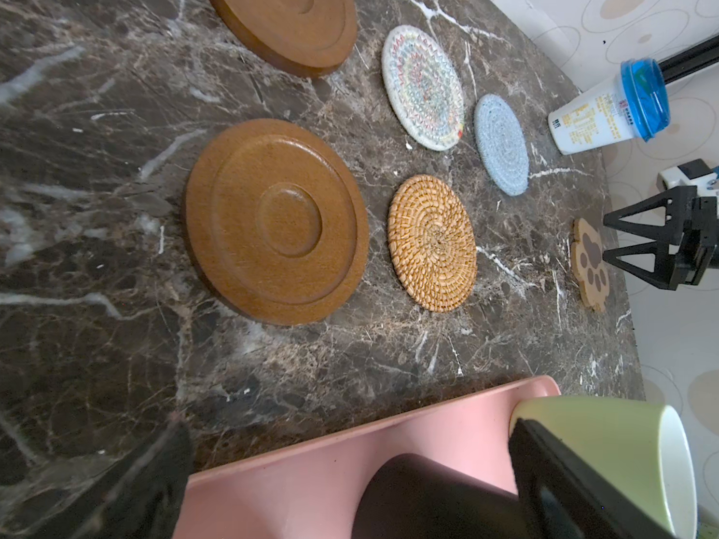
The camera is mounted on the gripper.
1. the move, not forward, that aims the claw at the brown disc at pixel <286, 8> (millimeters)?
left: 39, up: 126
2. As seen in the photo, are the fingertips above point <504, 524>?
yes
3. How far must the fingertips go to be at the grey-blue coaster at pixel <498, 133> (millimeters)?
355
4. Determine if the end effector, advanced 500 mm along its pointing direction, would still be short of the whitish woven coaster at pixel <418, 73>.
no
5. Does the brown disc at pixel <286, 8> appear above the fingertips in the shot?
yes
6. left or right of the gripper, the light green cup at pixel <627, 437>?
right
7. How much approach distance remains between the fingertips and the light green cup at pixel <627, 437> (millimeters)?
82
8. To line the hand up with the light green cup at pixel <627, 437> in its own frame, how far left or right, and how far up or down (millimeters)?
right: 190, down: 115
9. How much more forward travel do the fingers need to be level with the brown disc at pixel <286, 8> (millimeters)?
189
